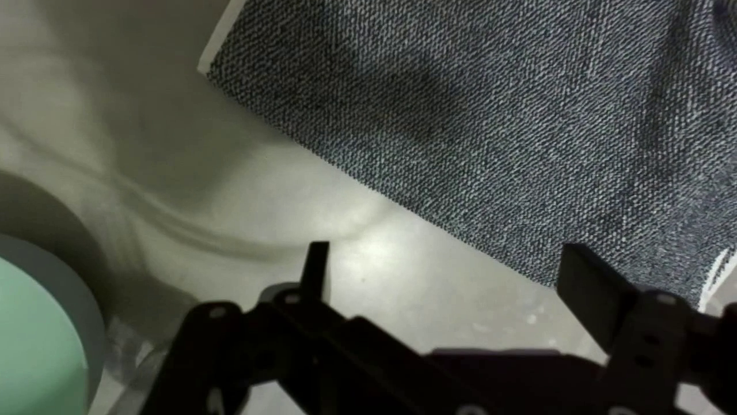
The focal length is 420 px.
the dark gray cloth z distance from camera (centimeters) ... 27.0
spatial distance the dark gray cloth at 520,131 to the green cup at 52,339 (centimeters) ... 32.8
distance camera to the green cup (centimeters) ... 27.1
